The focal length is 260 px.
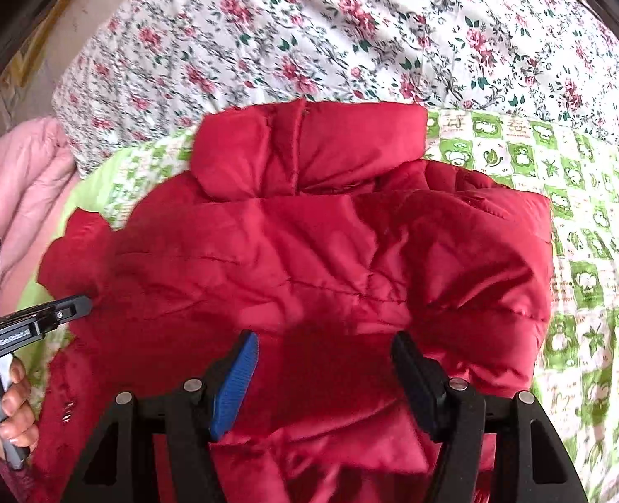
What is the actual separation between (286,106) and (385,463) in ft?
1.001

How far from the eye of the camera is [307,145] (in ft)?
0.722

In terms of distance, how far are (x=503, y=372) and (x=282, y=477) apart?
0.436 feet

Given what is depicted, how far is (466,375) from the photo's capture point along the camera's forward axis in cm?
9.7

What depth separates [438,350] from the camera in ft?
0.367

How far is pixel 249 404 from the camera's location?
104 mm

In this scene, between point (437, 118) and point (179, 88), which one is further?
point (179, 88)

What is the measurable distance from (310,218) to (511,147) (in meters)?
0.244

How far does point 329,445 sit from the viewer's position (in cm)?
8.7

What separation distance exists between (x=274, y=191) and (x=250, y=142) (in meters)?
0.068

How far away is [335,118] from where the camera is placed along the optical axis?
21.5 centimetres

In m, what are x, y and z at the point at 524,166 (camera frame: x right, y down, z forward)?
(0.226, -0.095, 0.188)

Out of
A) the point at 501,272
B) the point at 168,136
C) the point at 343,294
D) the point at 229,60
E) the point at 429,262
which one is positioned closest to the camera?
the point at 501,272

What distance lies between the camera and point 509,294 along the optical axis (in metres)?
0.098

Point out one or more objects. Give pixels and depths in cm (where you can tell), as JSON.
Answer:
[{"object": "pink padded garment", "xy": [23, 183]}, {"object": "floral sheet", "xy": [359, 46]}, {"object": "jacket", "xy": [317, 253], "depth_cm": 15.8}, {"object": "collar", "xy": [309, 150], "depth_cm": 21.9}, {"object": "green-and-white checked quilt", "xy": [587, 253]}]

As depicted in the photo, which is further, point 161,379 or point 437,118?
point 437,118

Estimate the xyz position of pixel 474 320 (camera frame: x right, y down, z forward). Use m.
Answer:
(0.085, 0.035, 0.109)

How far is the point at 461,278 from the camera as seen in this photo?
116mm
